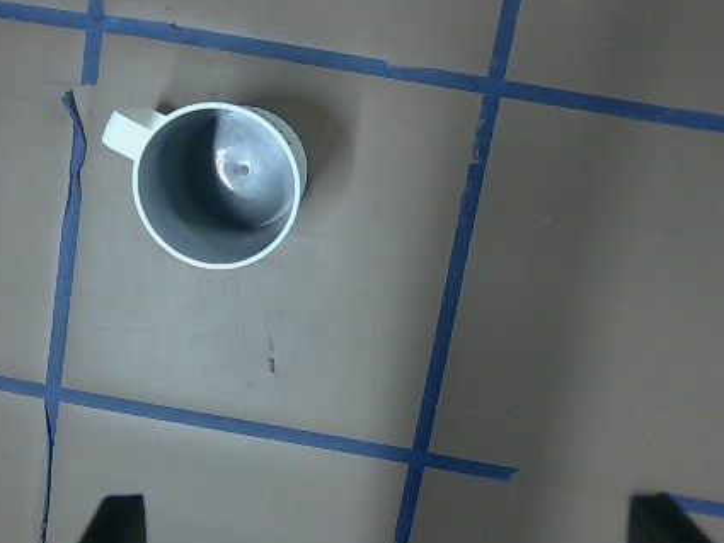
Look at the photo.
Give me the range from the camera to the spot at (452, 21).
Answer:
457 mm
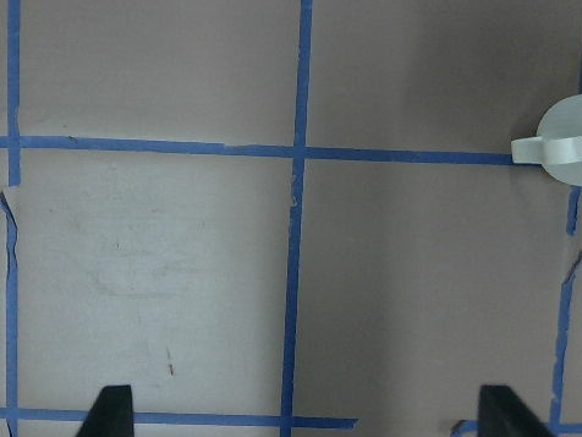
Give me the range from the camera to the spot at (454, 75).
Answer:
483 mm
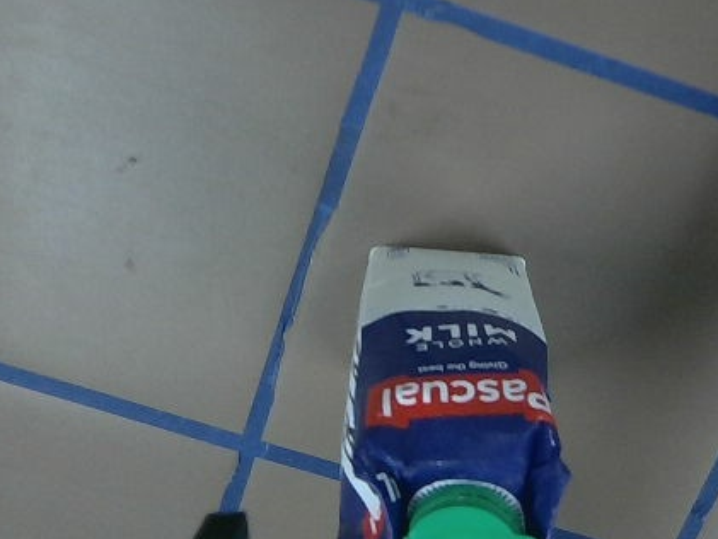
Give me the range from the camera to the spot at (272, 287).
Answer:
397 mm
